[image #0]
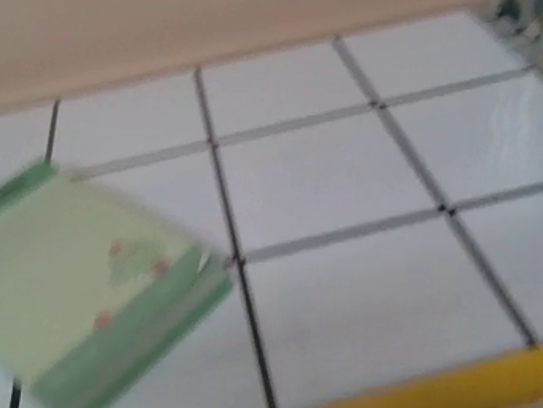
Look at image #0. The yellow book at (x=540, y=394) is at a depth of 0.203 m.
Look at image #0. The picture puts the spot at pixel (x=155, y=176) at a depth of 0.350 m.
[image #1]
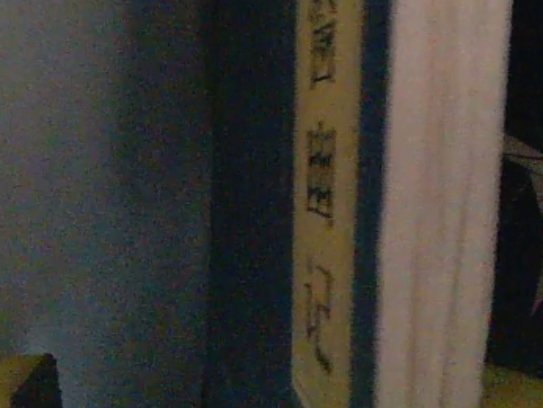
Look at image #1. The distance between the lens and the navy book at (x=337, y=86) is 0.062 m.
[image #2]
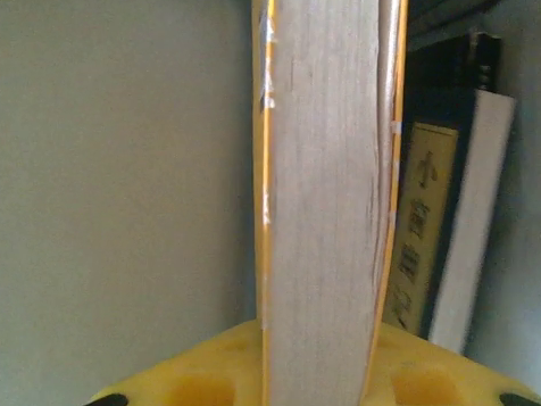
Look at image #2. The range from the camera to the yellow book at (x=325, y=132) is 0.054 m.
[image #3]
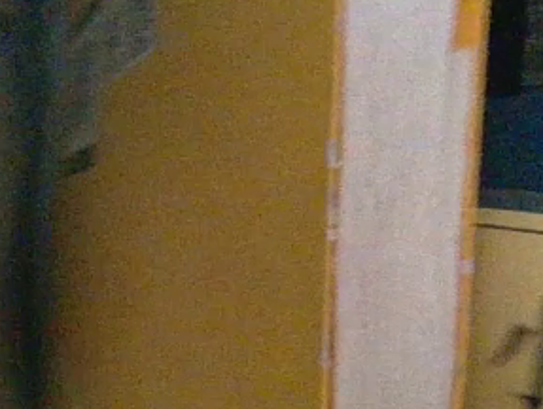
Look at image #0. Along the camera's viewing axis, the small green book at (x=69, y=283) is 0.276 m out.
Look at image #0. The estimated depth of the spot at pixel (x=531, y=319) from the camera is 0.244 m.
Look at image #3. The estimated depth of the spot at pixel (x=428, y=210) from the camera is 0.079 m.
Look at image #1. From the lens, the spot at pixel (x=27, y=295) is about 0.094 m away.
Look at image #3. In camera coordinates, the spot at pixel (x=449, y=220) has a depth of 0.080 m.
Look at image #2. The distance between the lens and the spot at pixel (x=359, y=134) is 0.055 m.
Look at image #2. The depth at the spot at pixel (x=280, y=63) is 0.052 m.
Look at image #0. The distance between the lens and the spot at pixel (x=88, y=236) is 0.301 m.
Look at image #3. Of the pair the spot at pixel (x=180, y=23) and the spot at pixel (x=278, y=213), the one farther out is the spot at pixel (x=180, y=23).
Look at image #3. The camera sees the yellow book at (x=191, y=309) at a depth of 0.100 m.
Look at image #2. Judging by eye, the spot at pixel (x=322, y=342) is 0.059 m from the camera.
